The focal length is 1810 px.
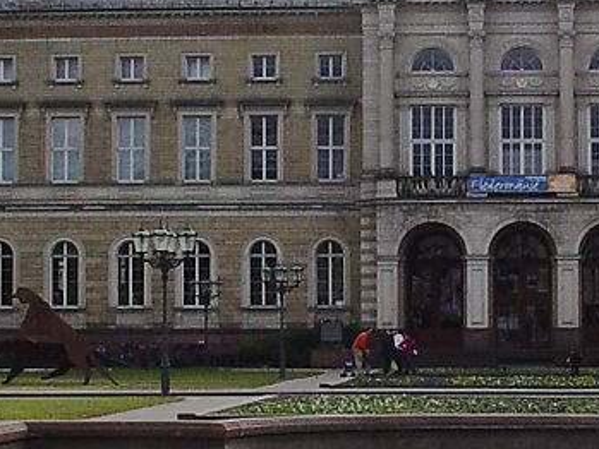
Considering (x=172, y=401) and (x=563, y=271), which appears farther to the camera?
(x=563, y=271)

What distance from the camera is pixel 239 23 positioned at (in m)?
70.9

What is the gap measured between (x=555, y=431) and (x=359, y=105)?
46992 mm

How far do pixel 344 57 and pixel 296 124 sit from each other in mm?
3194

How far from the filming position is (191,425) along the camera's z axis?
22.4 m

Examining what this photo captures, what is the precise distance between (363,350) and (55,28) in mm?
21499

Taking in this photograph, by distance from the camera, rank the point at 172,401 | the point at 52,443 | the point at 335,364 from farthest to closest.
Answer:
the point at 335,364 > the point at 172,401 > the point at 52,443

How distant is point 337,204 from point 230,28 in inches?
316

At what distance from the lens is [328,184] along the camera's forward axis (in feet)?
231

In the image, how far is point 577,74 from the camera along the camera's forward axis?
6797 centimetres

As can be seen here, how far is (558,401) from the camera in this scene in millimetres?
35761

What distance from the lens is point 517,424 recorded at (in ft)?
77.7

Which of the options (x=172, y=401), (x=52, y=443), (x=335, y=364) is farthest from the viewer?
(x=335, y=364)

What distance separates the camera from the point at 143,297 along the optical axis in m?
71.5

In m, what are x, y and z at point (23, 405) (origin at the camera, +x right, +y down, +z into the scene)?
(-5.42, 3.58, 36.54)

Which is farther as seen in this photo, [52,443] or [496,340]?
[496,340]

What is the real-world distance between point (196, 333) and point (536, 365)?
14170mm

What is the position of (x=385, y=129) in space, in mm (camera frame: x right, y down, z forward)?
(3242, -3594, 68362)

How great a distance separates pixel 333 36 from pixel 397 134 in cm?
480

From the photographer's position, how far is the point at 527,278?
227 feet

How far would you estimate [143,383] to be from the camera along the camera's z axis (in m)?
50.7

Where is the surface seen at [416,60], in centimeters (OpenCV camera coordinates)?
(443, -622, 6871)

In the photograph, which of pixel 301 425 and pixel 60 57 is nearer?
pixel 301 425
